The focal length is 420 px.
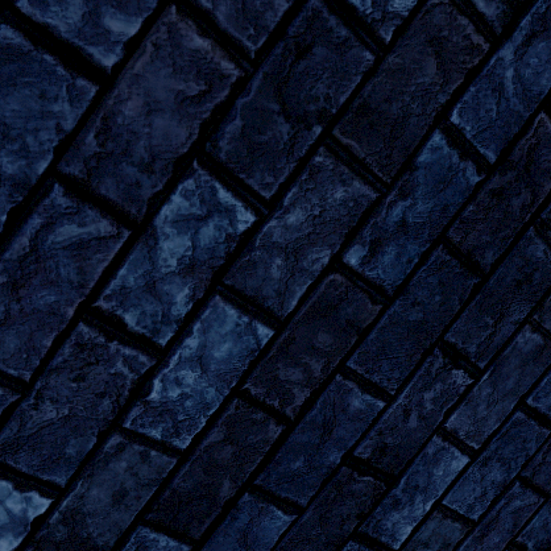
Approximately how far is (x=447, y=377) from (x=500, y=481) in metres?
0.45

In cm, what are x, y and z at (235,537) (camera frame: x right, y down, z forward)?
(-11, 65, 108)

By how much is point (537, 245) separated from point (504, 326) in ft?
0.72

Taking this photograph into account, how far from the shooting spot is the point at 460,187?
982 mm

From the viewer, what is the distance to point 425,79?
2.87ft

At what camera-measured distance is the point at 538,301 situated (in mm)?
1163

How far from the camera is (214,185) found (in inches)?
31.5

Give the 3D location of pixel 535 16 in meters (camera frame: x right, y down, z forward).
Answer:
(0.54, -0.55, 0.91)

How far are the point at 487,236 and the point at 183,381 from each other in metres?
0.78

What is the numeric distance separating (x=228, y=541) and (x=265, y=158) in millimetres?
935

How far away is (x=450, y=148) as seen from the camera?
94 cm

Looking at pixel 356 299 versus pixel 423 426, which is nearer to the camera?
pixel 356 299

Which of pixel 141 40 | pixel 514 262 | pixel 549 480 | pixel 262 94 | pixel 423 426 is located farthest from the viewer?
pixel 549 480

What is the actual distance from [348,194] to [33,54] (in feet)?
2.07

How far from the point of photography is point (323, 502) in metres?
1.14

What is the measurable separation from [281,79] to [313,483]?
956 mm

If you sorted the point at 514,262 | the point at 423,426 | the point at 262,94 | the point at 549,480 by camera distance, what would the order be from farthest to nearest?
1. the point at 549,480
2. the point at 423,426
3. the point at 514,262
4. the point at 262,94

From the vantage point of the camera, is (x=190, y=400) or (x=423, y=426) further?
(x=423, y=426)

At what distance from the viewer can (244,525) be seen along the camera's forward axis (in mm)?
1081

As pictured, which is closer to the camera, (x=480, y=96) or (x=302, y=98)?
(x=302, y=98)

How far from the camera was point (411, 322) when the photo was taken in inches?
41.5

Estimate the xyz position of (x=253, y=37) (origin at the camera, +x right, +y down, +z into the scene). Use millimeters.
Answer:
(-41, -431, 744)

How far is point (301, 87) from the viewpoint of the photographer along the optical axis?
0.80m
